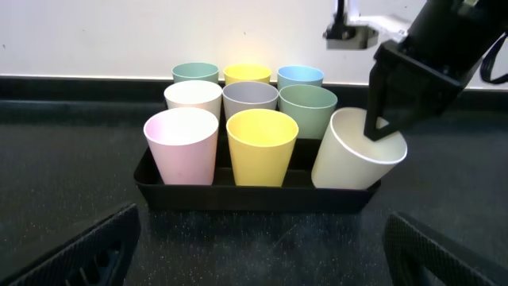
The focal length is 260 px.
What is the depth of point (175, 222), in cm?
27.1
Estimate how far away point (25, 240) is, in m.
0.25
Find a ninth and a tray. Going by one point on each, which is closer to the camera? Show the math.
Ninth: at (357, 155), depth ≈ 23.5 cm
Tray: at (159, 191), depth ≈ 26.3 cm
Depths: 23.5 < 26.3
Closer: ninth
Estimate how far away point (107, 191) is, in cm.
30.6
